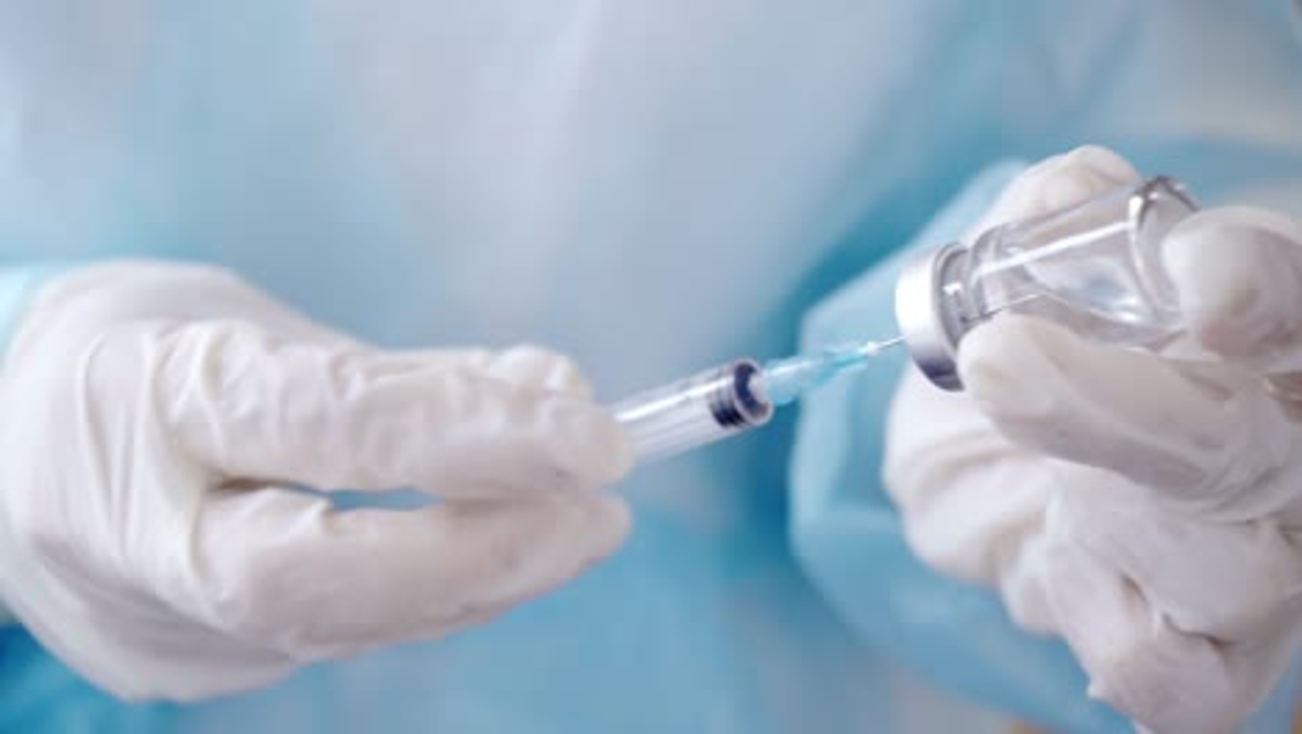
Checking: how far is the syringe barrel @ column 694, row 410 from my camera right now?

28.6 cm

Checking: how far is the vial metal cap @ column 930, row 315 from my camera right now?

25.4 cm

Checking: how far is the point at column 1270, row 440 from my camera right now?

24.7 cm

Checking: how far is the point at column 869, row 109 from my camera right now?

33.2 cm

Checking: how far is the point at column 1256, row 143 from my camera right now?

32.8 cm

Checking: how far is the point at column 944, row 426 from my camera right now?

31.6 cm

